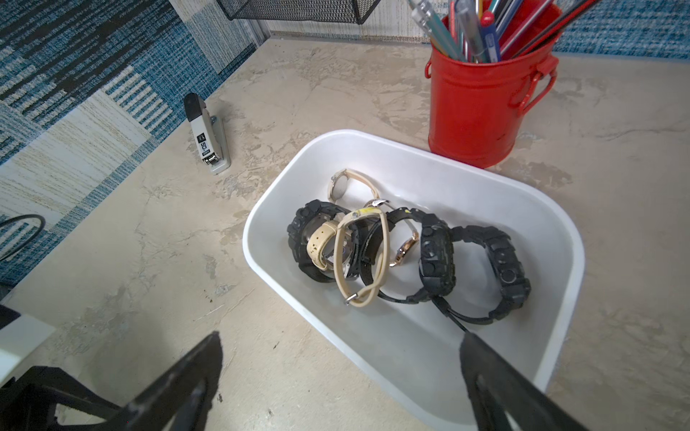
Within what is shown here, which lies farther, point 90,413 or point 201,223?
point 201,223

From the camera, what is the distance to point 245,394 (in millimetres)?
227

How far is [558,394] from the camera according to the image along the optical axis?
17.2 cm

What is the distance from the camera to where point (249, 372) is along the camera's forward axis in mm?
235

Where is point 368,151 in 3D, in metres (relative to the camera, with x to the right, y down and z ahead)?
(0.030, -0.063, 0.265)

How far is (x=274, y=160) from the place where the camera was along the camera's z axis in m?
0.38

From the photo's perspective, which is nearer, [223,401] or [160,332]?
[223,401]

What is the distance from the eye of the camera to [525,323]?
0.18m

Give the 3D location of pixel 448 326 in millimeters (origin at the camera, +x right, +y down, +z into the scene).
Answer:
(93, 91, 208)

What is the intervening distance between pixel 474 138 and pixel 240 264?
29.5 centimetres

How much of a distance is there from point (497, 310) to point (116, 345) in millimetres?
414

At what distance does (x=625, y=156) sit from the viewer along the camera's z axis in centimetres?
23.8

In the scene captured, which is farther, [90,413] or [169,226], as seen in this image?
[169,226]

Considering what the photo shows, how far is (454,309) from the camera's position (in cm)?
21.3

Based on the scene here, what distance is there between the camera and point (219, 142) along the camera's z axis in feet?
1.39

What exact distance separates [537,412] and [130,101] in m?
0.71

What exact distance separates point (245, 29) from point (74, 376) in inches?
28.44
